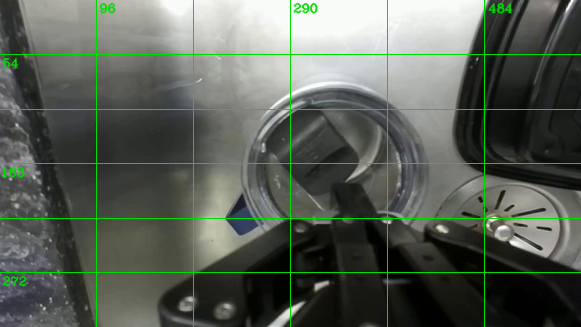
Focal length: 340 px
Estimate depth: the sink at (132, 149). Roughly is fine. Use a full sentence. The sink at (132, 149) has a depth from the camera of 29 cm.
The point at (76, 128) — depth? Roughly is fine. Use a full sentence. From the lens, the point at (76, 128) is about 28 cm away.
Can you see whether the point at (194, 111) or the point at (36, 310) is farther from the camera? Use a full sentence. Looking at the point at (194, 111) and the point at (36, 310), the one further back is the point at (194, 111).
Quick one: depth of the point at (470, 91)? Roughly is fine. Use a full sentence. From the viewpoint of this photo, the point at (470, 91) is 25 cm away.
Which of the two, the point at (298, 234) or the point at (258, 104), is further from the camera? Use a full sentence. Measured from the camera, the farther of the point at (298, 234) and the point at (258, 104) is the point at (258, 104).
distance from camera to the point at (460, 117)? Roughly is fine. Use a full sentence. The picture puts the point at (460, 117) at a depth of 26 cm.
